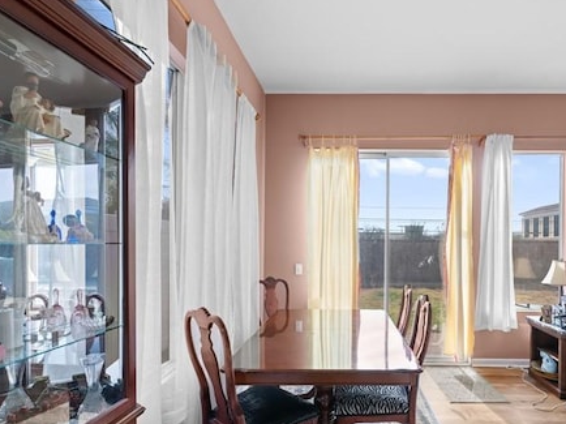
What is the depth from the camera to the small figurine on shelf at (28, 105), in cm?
90.1
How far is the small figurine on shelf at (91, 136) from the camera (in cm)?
108.0
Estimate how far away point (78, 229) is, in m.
1.068
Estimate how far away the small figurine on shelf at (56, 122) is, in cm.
96.5
